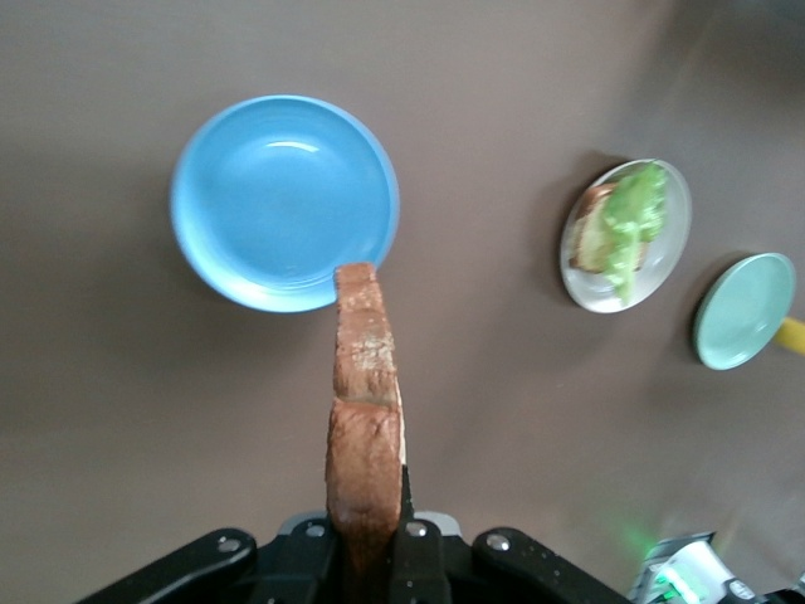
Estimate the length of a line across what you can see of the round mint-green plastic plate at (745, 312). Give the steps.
Actual size ≈ 19.9 cm
Edge pixels: (708, 366), (778, 254)
Size in pixels = √((778 − 708)² + (366 − 254)²) = 132 px
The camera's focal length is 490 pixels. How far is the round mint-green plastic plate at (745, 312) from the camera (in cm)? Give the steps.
Depth = focal length × actual size ÷ size in pixels = 490 × 19.9 ÷ 132 = 73.9 cm
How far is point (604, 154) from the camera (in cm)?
57.5
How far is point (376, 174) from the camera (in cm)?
46.6
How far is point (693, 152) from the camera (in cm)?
62.6
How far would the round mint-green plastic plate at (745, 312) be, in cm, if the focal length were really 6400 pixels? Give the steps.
Depth = focal length × actual size ÷ size in pixels = 6400 × 19.9 ÷ 132 = 964.8 cm
